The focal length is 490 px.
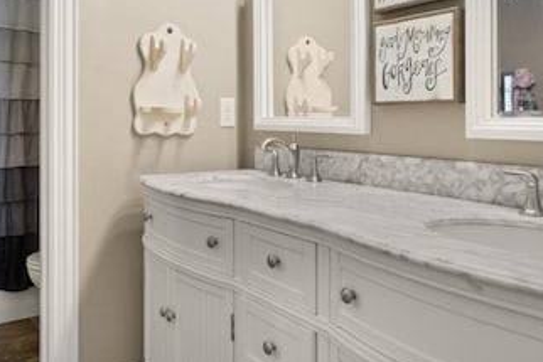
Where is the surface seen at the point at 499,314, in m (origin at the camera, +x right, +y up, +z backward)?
(0.33, -0.19, -0.81)

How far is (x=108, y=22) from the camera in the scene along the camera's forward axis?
1752 millimetres

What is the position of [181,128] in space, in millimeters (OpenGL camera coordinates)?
(-375, 219, -1993)

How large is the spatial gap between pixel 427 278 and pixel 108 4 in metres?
1.47

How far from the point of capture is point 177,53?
1.94 m

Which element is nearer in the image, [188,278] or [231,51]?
[188,278]

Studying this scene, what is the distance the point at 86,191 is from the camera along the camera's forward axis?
1.79 m

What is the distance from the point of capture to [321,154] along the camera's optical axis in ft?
6.15

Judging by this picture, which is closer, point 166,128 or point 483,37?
point 483,37

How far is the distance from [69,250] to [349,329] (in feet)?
3.69

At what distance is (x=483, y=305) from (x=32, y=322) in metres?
2.68

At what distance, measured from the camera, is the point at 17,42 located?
2.52 meters

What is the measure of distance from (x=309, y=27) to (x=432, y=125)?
624 millimetres

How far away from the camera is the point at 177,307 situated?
5.18 ft

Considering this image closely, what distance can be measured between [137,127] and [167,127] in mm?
132

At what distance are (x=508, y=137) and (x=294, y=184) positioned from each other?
26.6 inches

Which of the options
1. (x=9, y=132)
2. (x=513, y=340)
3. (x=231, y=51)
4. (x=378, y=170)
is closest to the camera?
(x=513, y=340)

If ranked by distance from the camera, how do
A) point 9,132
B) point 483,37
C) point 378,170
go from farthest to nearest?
point 9,132
point 378,170
point 483,37

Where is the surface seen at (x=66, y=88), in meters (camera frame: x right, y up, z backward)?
(-0.74, 0.33, -1.67)

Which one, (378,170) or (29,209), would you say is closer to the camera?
(378,170)

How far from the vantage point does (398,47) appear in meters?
1.57

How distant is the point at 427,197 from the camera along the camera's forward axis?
58.1 inches

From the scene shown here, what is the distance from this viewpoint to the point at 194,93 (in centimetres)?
201
